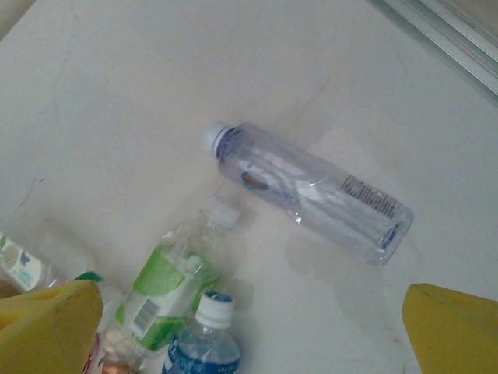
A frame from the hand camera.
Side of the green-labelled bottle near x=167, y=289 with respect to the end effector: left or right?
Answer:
For alignment with the green-labelled bottle near x=167, y=289, the direction of travel is left.
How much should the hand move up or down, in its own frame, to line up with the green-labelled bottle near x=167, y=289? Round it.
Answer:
The gripper's vertical error to the green-labelled bottle near x=167, y=289, expressed in its own frame, is 12 centimetres down.
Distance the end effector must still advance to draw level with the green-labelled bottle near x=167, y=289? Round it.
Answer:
For the fingertips to be even with the green-labelled bottle near x=167, y=289, the arm must advance 12 centimetres.
